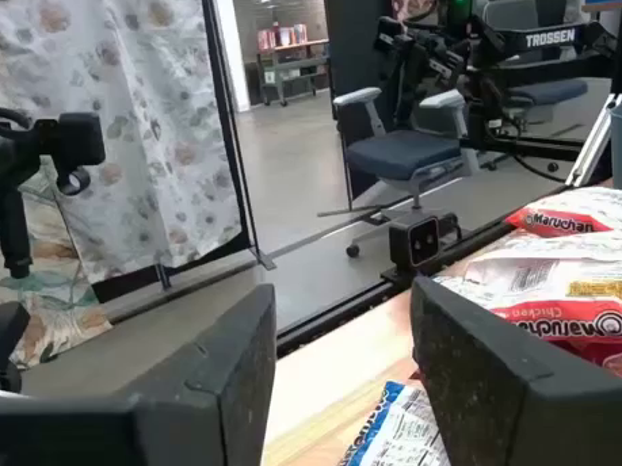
Please report how much more distance separates the camera from the spot at <44, 336> than from the spot at <548, 285>. Tell me briefly. By about 1.3 m.
Next: the spot at <416, 222> or the spot at <184, 151>, which is closer to the camera? Tell me briefly. The spot at <416, 222>.
Taking the spot at <362, 71> as the closer one, how much farther is the spot at <296, 20>? Tell me briefly. Close to 2.1 m.
